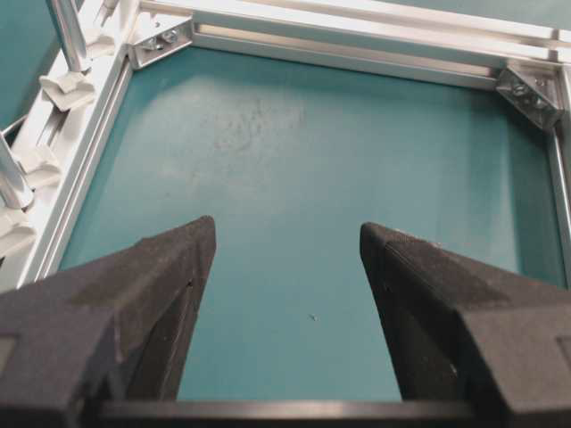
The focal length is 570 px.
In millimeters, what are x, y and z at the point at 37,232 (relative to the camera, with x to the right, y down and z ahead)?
(-97, 9, 232)

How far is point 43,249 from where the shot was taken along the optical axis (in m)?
0.24

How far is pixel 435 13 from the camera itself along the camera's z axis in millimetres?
320

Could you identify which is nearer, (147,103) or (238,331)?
(238,331)

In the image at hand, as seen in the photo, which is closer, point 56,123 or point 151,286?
point 151,286

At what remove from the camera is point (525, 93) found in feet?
1.02

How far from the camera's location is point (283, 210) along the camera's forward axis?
0.28 meters

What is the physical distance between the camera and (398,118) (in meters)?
0.32

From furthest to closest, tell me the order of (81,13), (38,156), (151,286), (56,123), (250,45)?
(250,45)
(81,13)
(56,123)
(38,156)
(151,286)

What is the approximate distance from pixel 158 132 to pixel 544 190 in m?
0.21

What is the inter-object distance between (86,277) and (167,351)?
39 millimetres

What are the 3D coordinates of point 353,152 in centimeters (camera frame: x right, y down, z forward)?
(4.2, -3.1, 30.5)

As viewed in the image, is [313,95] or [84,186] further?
[313,95]

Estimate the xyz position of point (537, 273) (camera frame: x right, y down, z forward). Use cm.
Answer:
(12.7, 3.1, 27.5)

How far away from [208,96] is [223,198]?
6.8 centimetres

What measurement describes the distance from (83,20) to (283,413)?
0.919 ft

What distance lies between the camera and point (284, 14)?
31.6 centimetres

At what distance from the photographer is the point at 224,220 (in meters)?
0.28

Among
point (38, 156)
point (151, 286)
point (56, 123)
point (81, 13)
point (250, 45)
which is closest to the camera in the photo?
point (151, 286)

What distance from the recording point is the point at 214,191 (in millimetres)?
285

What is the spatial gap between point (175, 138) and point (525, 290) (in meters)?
0.24

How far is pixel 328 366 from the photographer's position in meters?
0.24

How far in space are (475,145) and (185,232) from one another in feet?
0.75
